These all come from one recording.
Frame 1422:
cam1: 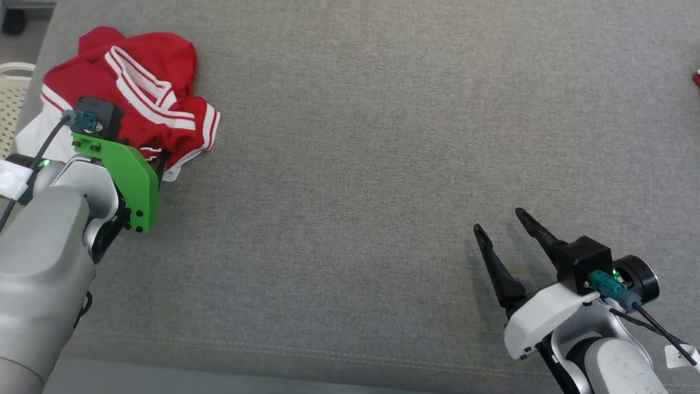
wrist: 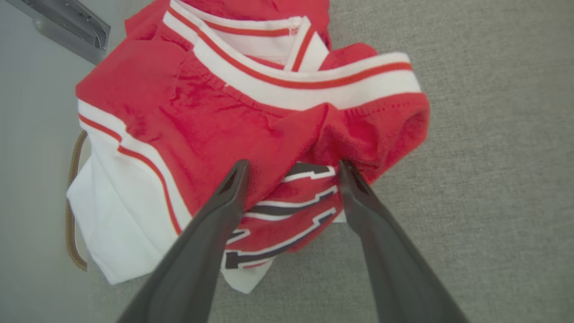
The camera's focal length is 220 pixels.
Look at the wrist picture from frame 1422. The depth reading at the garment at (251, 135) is 11.1 centimetres.
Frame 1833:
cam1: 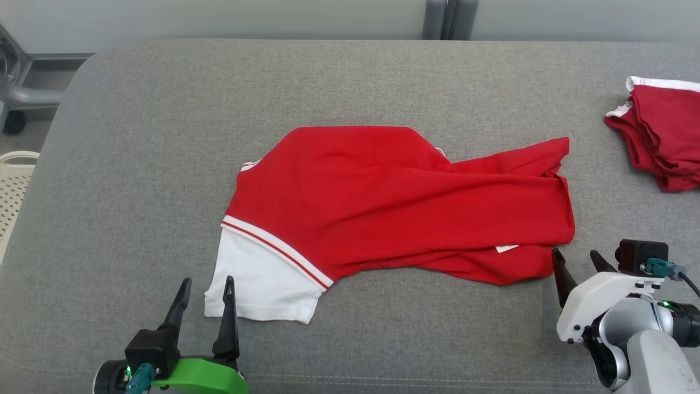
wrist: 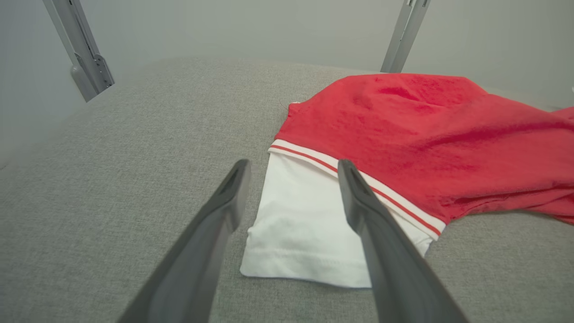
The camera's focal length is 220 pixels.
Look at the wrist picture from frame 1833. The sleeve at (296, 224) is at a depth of 16.0 centimetres.
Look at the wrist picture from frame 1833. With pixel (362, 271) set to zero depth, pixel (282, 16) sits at 50.8 centimetres.
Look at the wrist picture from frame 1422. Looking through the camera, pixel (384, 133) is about 8.3 centimetres away.
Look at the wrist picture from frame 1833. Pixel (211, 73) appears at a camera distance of 35.8 centimetres.
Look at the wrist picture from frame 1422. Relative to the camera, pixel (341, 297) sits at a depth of 11.9 centimetres.
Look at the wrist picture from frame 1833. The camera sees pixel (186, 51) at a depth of 72.2 centimetres.
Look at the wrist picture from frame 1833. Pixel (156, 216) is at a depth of 16.9 centimetres.
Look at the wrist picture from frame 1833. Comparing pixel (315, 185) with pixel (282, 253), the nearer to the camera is pixel (282, 253).
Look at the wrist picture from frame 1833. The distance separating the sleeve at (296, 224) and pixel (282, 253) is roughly 2.2 centimetres.
